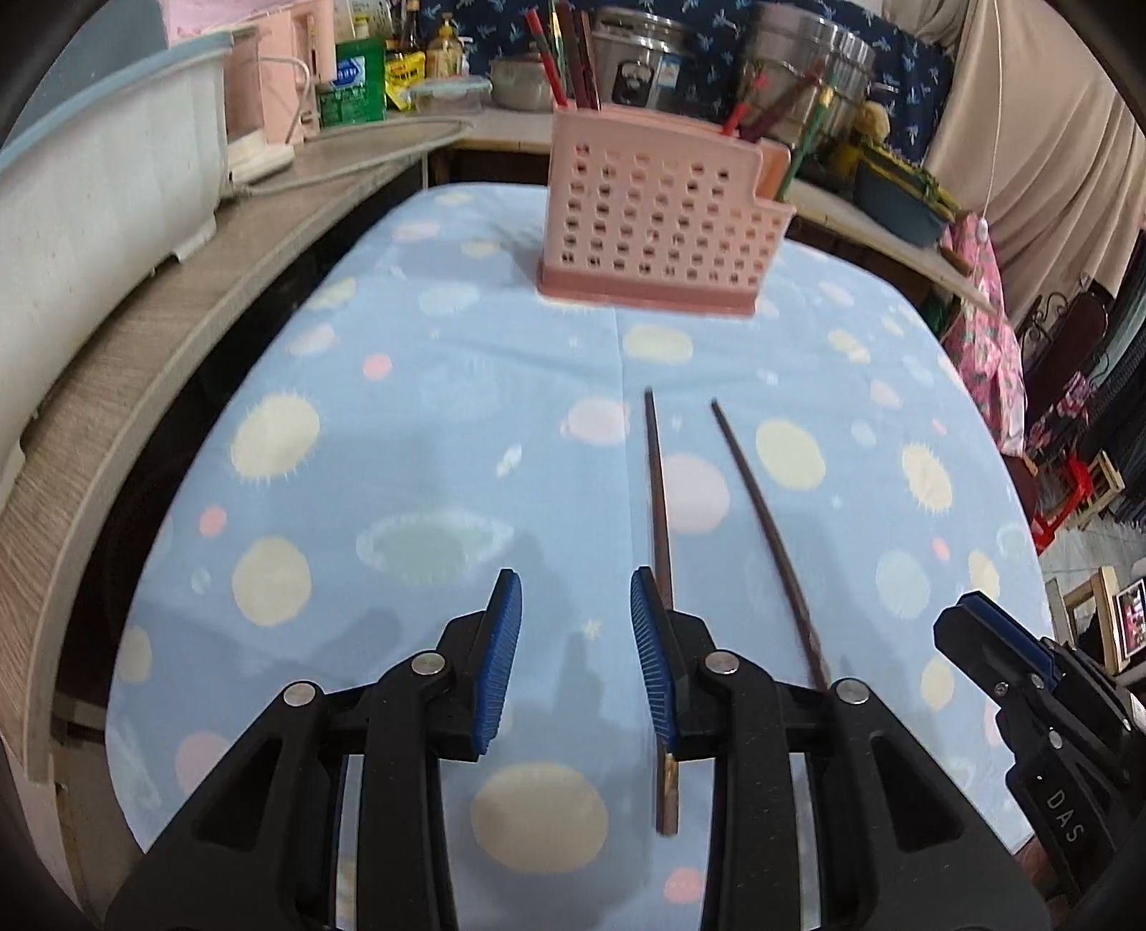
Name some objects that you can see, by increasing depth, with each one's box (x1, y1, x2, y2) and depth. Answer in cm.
1. brown wooden chopstick: [711, 400, 830, 693], 17.4 cm
2. brown wooden chopstick: [644, 390, 673, 610], 20.0 cm
3. pink plastic basket: [538, 106, 795, 316], 25.8 cm

